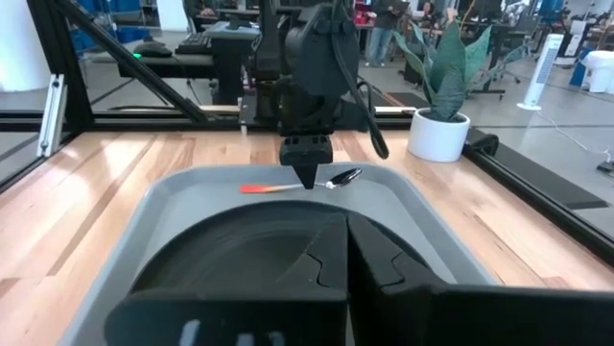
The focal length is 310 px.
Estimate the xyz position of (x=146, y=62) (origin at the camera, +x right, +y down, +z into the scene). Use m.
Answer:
(-0.518, -0.357, 0.971)

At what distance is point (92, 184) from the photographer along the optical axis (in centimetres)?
43.8

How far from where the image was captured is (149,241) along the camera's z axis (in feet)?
1.085

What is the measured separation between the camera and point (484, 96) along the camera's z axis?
5.007 metres

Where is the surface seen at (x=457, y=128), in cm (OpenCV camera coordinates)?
(24.9, -8.4, 53.5)

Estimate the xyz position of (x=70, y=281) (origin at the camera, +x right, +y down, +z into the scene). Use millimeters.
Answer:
(-224, 96, 287)

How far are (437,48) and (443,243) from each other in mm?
294

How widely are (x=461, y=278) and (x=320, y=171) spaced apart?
0.789 feet

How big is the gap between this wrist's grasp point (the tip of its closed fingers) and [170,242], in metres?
0.217

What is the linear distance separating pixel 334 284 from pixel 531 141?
13.501 feet

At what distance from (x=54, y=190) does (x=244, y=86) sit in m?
0.699

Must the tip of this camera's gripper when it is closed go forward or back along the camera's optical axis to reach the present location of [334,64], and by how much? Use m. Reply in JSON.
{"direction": "forward", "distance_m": 0.172}

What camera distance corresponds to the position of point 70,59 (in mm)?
536

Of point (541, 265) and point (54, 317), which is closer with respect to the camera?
point (54, 317)

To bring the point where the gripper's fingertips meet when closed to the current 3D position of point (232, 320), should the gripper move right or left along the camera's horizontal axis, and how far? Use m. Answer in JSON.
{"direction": "left", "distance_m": 0.020}

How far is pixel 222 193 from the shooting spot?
1.419 ft

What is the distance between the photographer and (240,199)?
16.66 inches

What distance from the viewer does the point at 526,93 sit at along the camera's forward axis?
4776 mm

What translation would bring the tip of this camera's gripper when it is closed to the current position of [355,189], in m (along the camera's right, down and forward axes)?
(0.053, 0.000, 0.349)

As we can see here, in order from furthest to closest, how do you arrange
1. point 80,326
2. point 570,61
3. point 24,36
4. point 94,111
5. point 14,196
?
point 570,61, point 24,36, point 94,111, point 14,196, point 80,326

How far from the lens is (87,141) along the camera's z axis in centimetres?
56.6

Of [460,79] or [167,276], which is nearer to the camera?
[167,276]

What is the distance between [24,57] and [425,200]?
14.614ft

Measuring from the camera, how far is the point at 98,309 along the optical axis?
237 mm

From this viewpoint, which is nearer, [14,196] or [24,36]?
[14,196]

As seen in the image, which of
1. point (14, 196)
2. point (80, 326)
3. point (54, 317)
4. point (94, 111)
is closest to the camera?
point (80, 326)

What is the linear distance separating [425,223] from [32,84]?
450.0 centimetres
